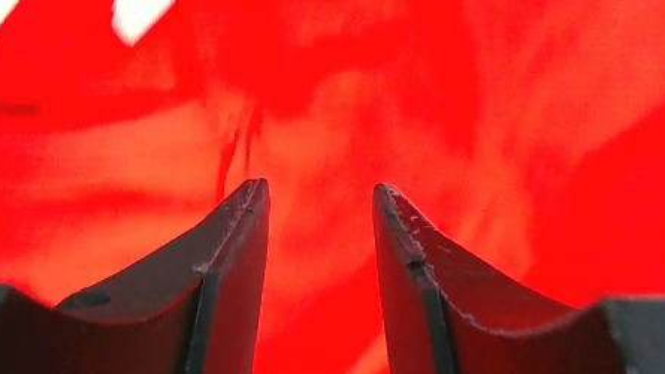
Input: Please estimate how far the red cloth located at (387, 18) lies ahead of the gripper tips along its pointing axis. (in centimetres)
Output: 10.4
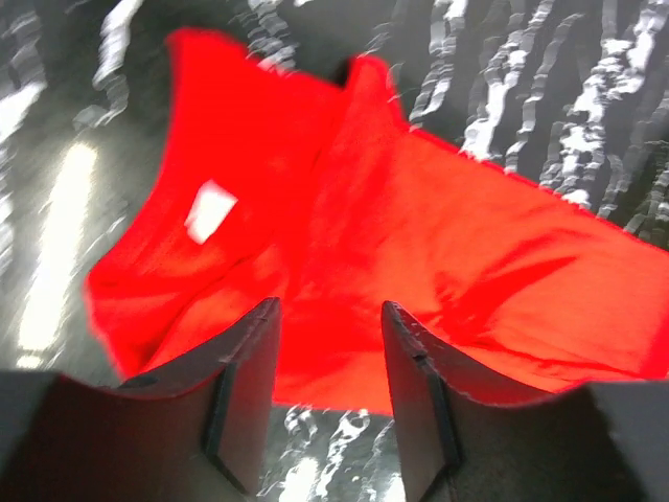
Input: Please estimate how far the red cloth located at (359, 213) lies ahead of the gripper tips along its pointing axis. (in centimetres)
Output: 11.9
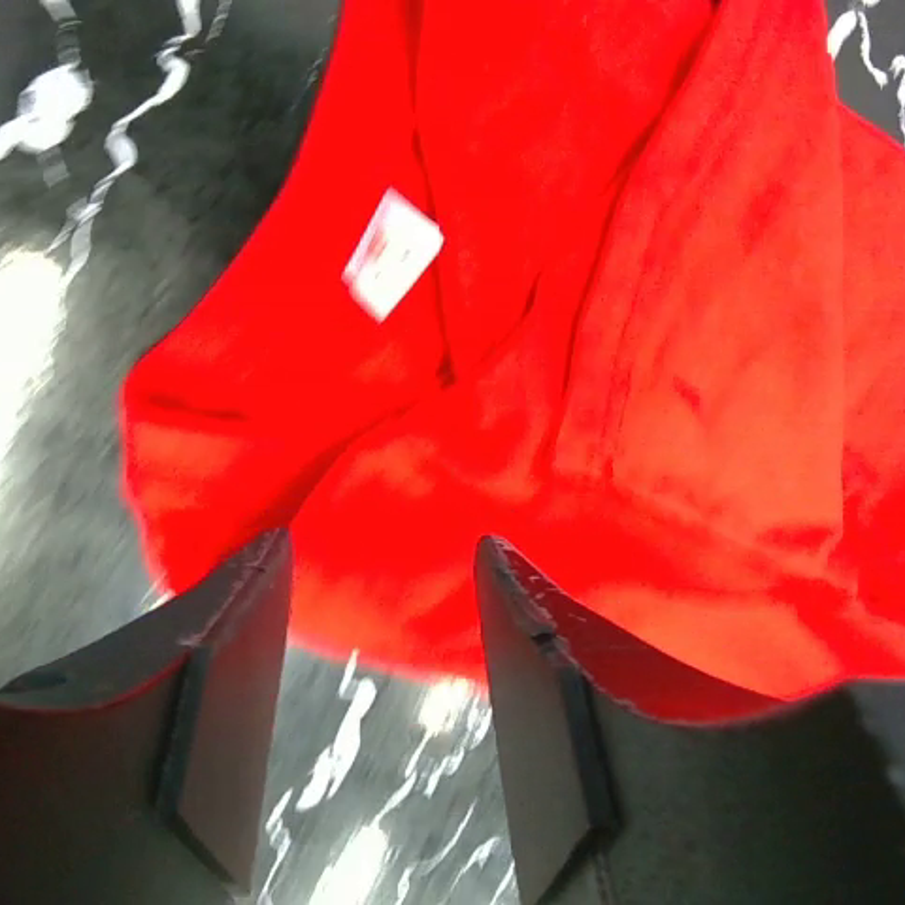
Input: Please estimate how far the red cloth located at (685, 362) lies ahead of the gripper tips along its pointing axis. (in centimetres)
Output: 9.1
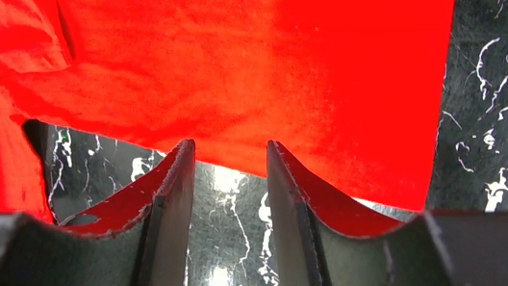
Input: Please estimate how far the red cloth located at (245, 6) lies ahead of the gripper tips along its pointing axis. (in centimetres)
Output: 16.1
